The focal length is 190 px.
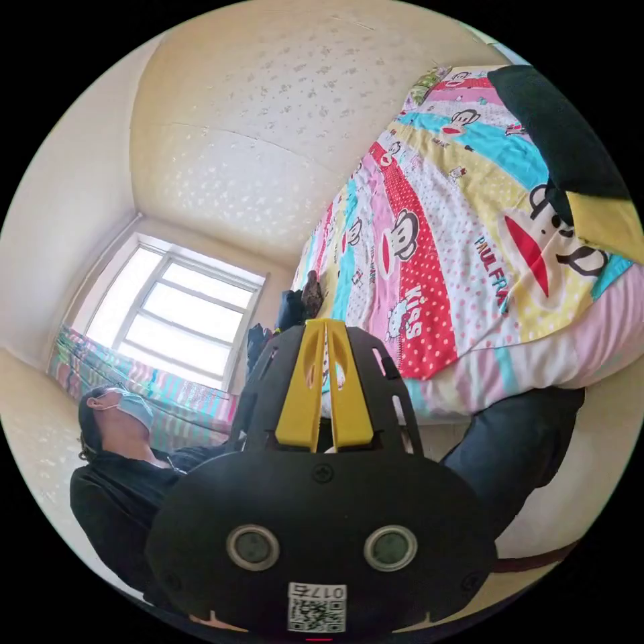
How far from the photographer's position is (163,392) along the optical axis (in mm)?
1245

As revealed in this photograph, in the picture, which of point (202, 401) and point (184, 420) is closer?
point (184, 420)

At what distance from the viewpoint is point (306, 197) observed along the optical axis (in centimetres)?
155.9

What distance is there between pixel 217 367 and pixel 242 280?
1.147m

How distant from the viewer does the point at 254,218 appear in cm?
181.9

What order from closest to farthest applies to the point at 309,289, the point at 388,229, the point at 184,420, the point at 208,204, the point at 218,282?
the point at 388,229, the point at 309,289, the point at 184,420, the point at 208,204, the point at 218,282

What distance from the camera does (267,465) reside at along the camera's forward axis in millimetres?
46

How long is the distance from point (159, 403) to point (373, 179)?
223.3 centimetres

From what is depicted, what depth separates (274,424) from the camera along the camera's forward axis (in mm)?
62

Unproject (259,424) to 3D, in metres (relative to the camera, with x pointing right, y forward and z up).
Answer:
(-0.022, 0.062, -0.035)

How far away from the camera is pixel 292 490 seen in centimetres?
4.0

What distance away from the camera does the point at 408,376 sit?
294 mm

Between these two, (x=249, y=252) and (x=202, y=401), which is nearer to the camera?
(x=202, y=401)

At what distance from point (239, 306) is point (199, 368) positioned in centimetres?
88.0

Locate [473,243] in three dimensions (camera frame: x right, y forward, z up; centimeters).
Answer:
(26.2, 23.7, 14.5)

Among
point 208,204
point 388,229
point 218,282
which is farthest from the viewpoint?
point 218,282

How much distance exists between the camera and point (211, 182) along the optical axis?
55.89 inches

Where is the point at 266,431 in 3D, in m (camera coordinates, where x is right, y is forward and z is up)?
(-0.019, 0.060, -0.037)

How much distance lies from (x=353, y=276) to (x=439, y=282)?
1.318 feet

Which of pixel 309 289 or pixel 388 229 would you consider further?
pixel 309 289

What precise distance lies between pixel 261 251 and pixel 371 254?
2.026m

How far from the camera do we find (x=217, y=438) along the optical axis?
46.93 inches

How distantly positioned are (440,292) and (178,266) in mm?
2830
